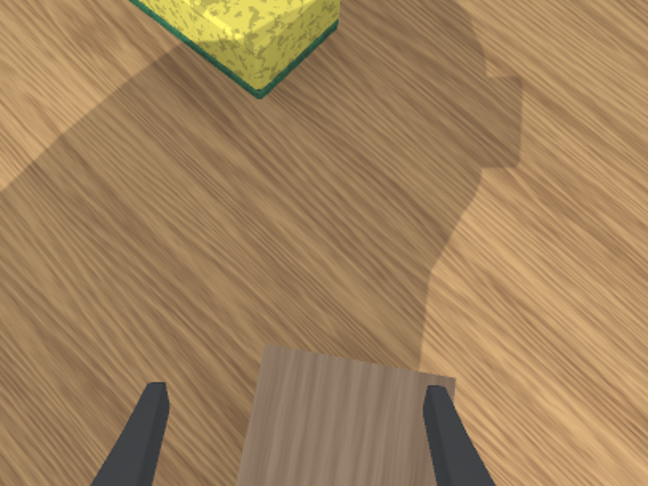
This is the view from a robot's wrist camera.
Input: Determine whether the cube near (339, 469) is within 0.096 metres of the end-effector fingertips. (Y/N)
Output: Y
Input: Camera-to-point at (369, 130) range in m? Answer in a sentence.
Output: Relative to the camera, the point at (369, 130) sits at a depth of 0.28 metres.
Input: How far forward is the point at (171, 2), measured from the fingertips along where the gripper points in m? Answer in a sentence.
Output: The approach depth from the fingertips to the point at (171, 2) is about 0.20 metres.
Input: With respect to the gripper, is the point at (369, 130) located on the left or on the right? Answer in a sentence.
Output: Relative to my fingers, the point at (369, 130) is on my right.
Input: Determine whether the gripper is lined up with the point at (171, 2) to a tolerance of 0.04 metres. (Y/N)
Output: N
